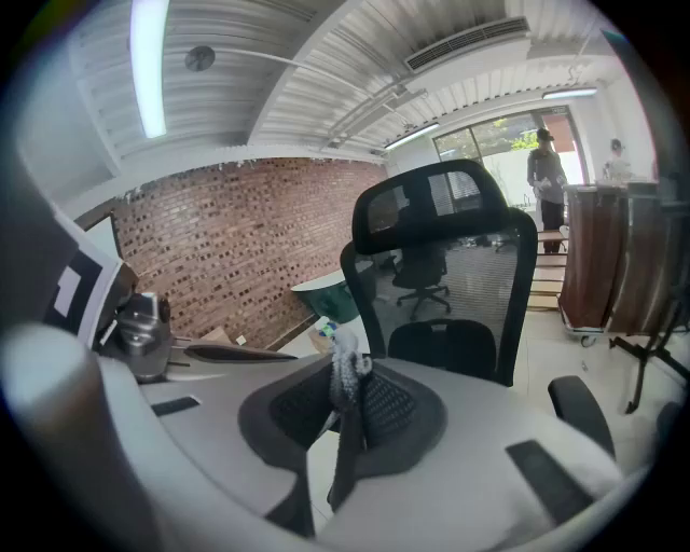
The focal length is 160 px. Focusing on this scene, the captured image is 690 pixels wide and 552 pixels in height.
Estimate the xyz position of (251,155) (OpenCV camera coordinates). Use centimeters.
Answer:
(-110.7, -136.0, 148.6)

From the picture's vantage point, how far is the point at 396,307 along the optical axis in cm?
41.1

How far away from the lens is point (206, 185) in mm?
1209

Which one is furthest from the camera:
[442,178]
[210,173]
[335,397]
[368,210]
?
[210,173]

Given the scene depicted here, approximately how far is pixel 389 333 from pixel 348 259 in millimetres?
241

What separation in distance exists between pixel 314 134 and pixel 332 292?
224.9 centimetres

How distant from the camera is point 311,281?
6.406 feet

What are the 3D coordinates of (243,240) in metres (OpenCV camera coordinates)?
(-1.086, -0.330, 1.514)

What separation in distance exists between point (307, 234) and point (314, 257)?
30.7 centimetres

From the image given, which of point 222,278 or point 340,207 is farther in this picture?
point 340,207

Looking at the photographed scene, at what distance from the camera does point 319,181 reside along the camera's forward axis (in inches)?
84.10

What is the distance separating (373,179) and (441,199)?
3.224 m

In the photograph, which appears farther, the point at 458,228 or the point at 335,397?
the point at 458,228

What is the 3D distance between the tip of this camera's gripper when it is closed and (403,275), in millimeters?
310

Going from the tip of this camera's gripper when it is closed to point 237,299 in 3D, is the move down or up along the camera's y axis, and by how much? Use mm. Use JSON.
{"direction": "down", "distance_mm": 225}

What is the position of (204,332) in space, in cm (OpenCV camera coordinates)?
(-139.5, 59.1, 122.9)

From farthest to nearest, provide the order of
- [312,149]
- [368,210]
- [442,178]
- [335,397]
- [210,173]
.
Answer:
1. [312,149]
2. [210,173]
3. [368,210]
4. [442,178]
5. [335,397]

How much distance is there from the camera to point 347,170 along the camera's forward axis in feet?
8.214

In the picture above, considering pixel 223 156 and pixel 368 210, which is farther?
pixel 223 156

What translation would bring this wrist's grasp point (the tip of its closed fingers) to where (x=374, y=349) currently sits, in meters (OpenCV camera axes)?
(0.092, 0.185, 0.358)

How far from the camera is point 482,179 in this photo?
0.690 feet

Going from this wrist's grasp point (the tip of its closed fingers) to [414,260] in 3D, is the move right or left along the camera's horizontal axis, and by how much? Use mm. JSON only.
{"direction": "right", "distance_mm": 161}

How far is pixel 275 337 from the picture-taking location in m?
1.731

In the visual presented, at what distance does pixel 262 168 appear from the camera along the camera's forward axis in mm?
1592

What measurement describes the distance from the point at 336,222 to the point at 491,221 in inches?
88.89

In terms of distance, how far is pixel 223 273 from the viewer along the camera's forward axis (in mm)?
1389

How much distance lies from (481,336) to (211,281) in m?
1.921
